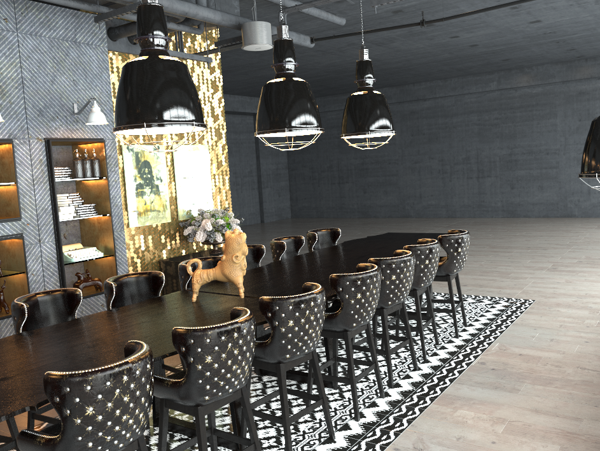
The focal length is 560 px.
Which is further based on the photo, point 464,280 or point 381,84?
point 381,84

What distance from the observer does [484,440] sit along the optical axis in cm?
373

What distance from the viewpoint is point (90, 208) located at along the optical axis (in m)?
6.72

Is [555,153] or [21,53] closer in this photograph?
[21,53]

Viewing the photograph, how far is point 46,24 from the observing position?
6.19 m

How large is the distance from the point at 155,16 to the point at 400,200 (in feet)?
52.1

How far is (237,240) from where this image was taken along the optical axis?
14.0ft

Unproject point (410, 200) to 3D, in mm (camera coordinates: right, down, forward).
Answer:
(3664, -837, 18720)

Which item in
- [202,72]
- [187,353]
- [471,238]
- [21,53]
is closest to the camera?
[187,353]

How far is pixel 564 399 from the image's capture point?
4.26 metres

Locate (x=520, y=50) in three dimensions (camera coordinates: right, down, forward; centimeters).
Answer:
(524, -416, 1330)

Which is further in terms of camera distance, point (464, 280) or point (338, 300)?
point (464, 280)

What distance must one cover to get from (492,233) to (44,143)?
35.1 ft

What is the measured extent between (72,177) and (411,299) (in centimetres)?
470

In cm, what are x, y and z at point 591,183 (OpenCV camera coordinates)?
(809, -117, 1554)

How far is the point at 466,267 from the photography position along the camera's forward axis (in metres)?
9.69

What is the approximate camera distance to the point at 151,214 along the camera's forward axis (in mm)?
7679

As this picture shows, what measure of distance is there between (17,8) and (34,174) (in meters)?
1.73

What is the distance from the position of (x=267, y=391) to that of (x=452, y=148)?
14.4 m

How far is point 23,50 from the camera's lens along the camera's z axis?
5978 millimetres

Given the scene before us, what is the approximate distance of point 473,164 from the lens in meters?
17.4

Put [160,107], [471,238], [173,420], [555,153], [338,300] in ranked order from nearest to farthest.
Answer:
[160,107] → [173,420] → [338,300] → [471,238] → [555,153]

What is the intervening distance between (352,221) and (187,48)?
36.8 ft
